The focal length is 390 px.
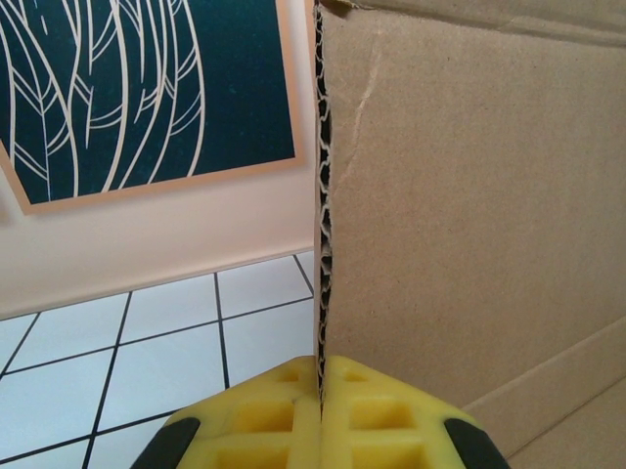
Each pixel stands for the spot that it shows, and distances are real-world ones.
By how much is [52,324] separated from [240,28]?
377mm

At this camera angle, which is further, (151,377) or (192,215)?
(192,215)

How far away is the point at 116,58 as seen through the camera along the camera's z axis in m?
0.396

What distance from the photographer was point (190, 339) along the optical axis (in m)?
0.367

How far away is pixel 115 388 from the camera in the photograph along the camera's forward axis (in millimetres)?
321

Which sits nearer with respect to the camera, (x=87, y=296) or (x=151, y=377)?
(x=151, y=377)

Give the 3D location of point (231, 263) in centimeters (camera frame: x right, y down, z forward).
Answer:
(-10.3, 3.4, 50.2)

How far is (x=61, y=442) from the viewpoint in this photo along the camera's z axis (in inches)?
10.97

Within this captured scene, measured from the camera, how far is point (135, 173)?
0.445 m

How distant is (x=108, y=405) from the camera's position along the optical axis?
0.306m

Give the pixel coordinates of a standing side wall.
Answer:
[470,195]

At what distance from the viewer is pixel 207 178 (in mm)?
468

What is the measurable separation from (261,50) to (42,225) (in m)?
0.319

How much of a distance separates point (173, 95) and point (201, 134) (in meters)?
0.050

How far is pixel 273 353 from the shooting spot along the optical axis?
0.339 meters

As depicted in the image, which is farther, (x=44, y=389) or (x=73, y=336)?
(x=73, y=336)

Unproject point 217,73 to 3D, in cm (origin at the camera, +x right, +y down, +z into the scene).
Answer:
(-10.3, -18.1, 42.6)

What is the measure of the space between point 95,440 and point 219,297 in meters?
0.177
